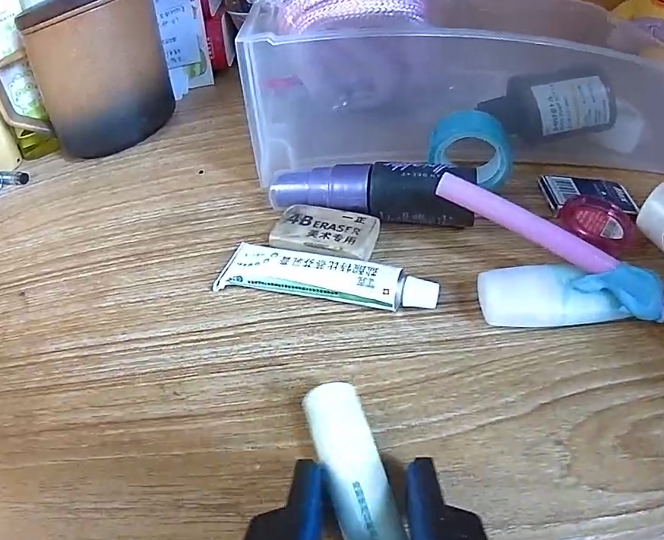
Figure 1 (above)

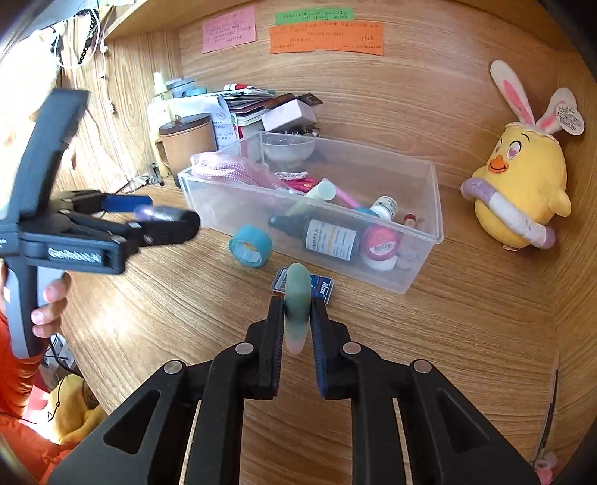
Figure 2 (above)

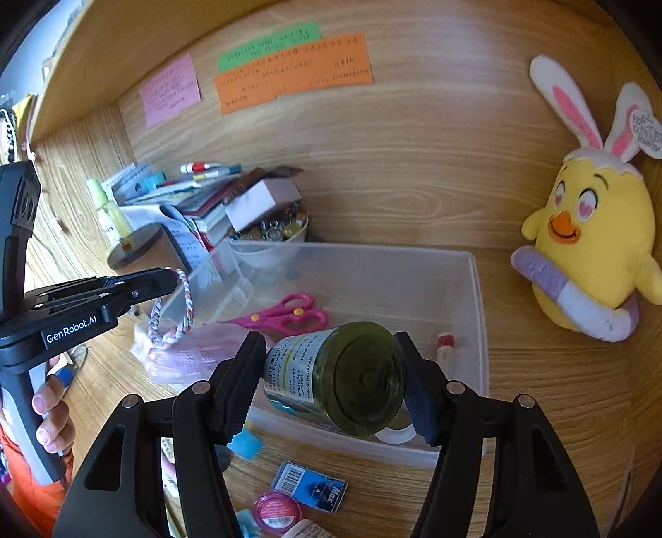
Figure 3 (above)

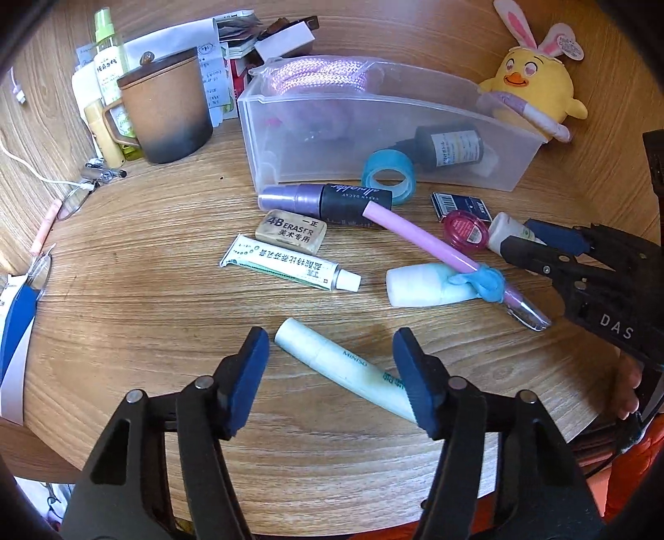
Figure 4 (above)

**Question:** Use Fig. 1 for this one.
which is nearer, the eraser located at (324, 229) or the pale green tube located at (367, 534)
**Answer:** pale green tube

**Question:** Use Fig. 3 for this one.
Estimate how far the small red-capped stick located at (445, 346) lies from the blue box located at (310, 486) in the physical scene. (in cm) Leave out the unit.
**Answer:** 15.3

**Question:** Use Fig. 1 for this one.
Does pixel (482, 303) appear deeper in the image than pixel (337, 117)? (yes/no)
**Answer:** No.

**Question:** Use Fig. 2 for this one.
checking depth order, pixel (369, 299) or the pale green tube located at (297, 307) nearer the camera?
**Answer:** pale green tube located at (297, 307)

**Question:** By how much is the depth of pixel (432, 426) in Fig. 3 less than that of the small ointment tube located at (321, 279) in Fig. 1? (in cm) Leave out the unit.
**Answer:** 10.1

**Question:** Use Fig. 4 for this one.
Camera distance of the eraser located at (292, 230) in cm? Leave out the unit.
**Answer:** 15.1

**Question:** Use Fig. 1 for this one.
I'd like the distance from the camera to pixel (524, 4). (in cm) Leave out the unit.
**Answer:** 29.7

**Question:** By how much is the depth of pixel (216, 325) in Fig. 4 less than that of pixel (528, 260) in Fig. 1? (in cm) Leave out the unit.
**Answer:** 5.4

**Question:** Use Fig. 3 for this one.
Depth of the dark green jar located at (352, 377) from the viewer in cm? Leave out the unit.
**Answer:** 8.7

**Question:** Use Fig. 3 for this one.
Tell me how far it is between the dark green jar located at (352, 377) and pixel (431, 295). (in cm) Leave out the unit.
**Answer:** 16.5

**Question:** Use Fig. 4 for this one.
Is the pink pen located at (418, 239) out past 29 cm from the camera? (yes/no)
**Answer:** No.

